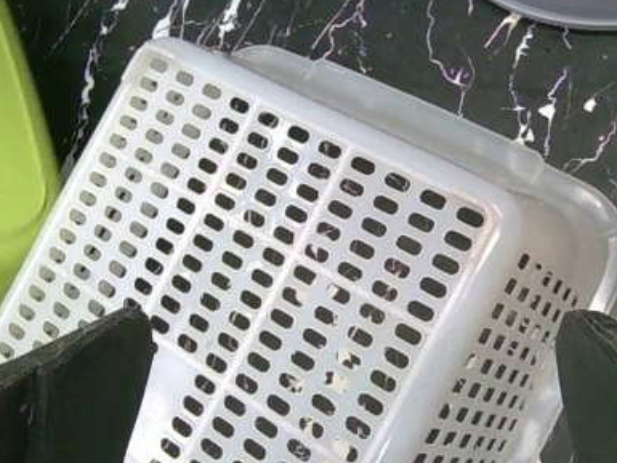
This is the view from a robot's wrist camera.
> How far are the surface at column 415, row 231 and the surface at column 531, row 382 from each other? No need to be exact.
~4in
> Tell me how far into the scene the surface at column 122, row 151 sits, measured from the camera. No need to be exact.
~12in
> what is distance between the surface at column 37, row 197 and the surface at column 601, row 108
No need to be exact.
~11in
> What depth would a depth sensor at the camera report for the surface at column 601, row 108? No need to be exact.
~13in
